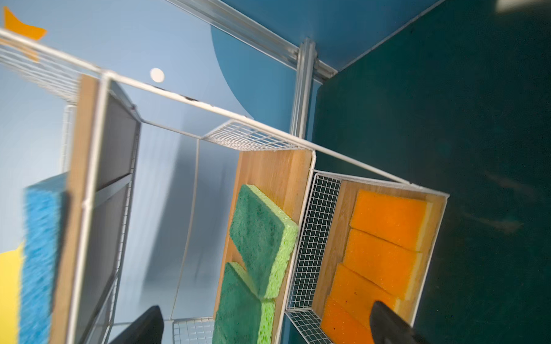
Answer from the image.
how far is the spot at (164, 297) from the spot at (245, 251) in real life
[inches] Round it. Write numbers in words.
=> eleven inches
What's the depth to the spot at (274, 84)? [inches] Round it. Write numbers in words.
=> twenty inches
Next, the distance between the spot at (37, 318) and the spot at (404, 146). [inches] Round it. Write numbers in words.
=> eighteen inches
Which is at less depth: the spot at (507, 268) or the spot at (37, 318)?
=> the spot at (37, 318)
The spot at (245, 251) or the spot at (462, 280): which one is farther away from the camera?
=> the spot at (462, 280)
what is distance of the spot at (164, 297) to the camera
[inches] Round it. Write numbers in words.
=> fifteen inches
